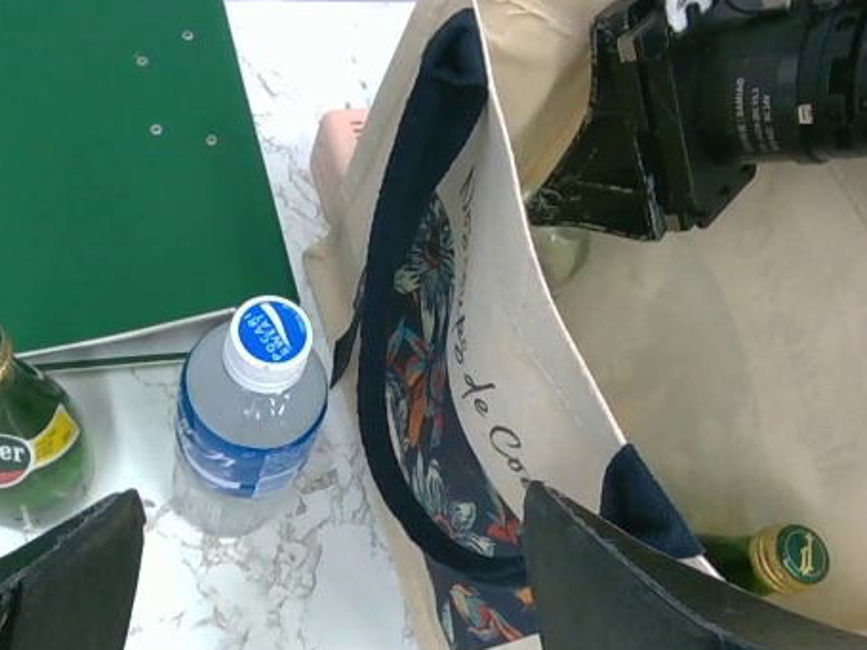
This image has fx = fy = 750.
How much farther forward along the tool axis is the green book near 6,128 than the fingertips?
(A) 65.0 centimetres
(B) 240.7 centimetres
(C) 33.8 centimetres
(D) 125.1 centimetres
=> (C)
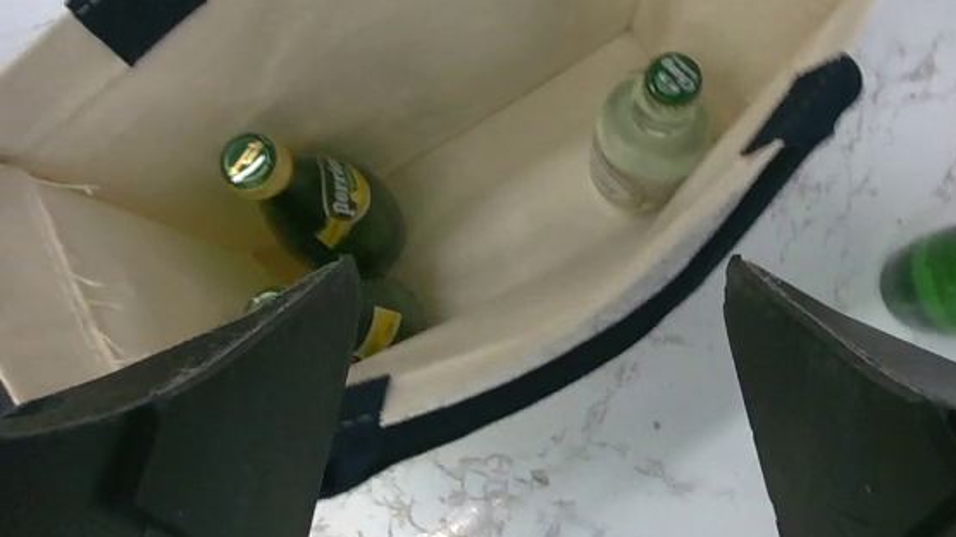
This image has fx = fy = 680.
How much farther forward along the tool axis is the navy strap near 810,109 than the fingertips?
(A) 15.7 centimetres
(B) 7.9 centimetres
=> (B)
